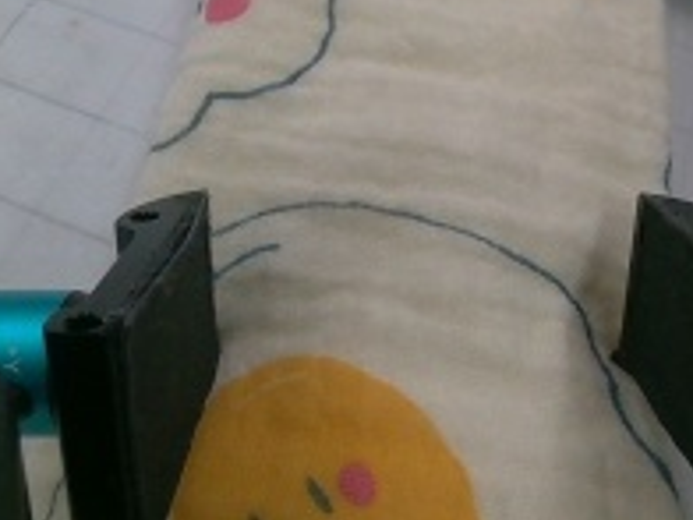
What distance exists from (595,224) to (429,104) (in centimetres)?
2.6

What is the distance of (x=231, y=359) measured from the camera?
85 millimetres

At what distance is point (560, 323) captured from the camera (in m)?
0.088

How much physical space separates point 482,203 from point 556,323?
17 millimetres

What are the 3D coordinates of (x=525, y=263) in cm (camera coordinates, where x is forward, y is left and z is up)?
(9.0, -2.1, 0.0)

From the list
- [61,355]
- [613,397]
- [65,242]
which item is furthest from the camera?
[65,242]

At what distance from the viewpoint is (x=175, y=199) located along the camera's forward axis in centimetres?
8.7

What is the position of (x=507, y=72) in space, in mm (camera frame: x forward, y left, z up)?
(100, -21, 25)

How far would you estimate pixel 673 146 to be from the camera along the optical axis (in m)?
0.133

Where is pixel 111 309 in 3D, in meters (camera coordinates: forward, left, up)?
(0.066, 0.020, -0.004)

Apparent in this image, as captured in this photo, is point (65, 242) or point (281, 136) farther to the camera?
point (65, 242)

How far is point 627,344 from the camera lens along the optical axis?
0.088 m

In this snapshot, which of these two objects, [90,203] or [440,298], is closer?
[440,298]

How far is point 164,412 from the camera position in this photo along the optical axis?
0.071 metres

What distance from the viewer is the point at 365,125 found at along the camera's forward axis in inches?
3.78

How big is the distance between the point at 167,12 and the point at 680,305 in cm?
10.3

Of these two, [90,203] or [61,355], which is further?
[90,203]

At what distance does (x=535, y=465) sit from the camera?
0.080 meters

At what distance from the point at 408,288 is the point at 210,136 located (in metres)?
0.032

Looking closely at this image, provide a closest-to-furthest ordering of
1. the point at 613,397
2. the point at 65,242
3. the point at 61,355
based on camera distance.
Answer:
1. the point at 61,355
2. the point at 613,397
3. the point at 65,242

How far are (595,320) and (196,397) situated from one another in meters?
0.046

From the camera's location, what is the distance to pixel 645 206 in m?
0.087
